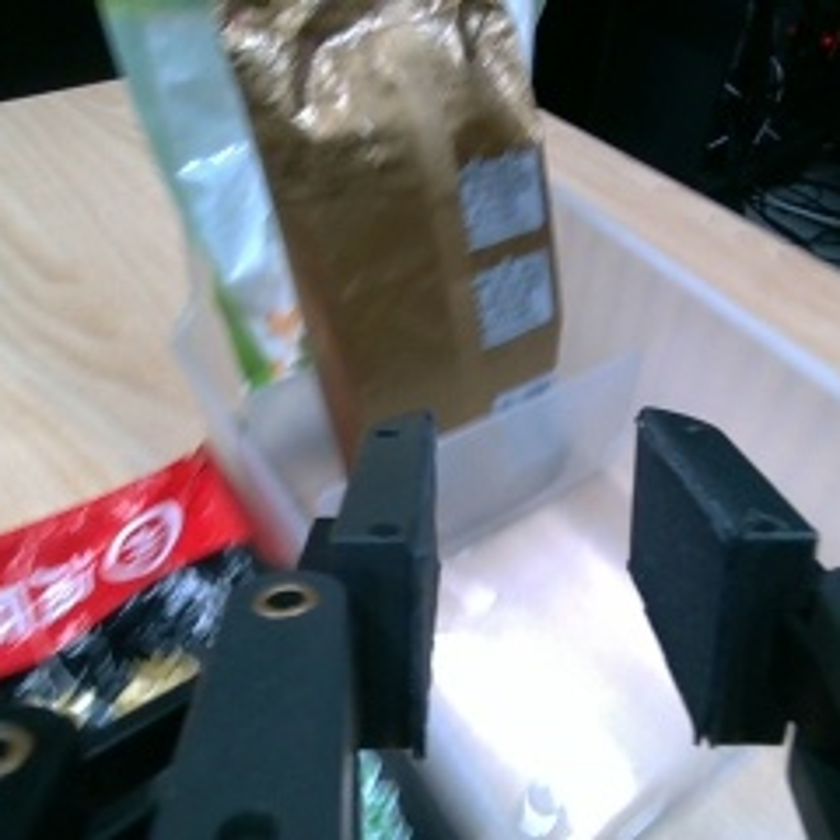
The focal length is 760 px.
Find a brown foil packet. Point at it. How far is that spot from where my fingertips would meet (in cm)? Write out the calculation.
Where the fingertips would meet: at (531, 464), depth ≈ 11.2 cm
Brown foil packet: at (383, 78), depth ≈ 21.0 cm
Ahead = object depth − fingertip depth = 21.0 − 11.2 = 9.8 cm
Right of the fingertips ≈ -3.3 cm
Down from the fingertips ≈ -10.1 cm
Distance = √(ahead² + right² + down²) = √(9.8² + (-3.3)² + (-10.1)²) = 14.5 cm
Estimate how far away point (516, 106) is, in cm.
23.3
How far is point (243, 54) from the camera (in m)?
0.20
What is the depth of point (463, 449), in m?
0.24
